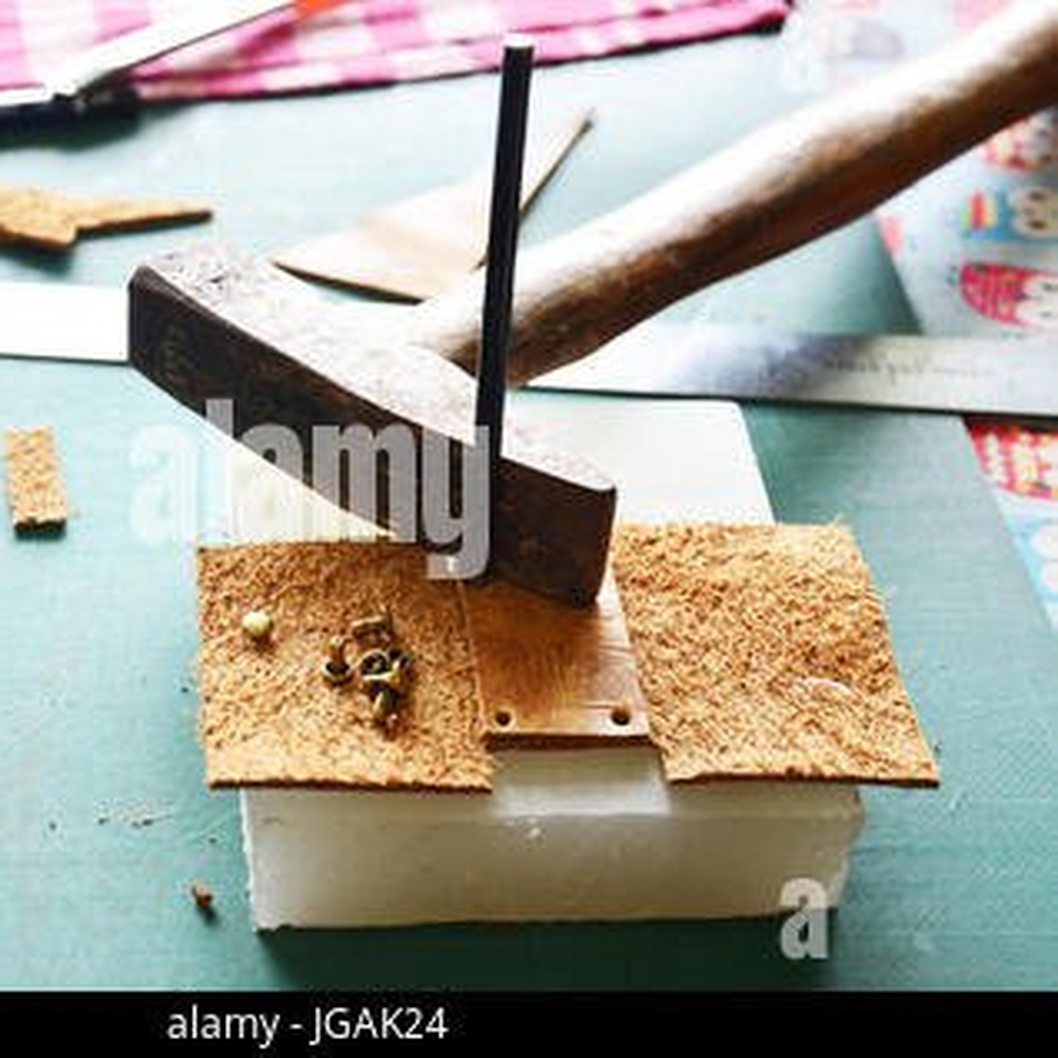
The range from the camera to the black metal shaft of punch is 43.4 centimetres.
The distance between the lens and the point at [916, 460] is 60.2 centimetres.
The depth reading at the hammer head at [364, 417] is 48.2 centimetres.
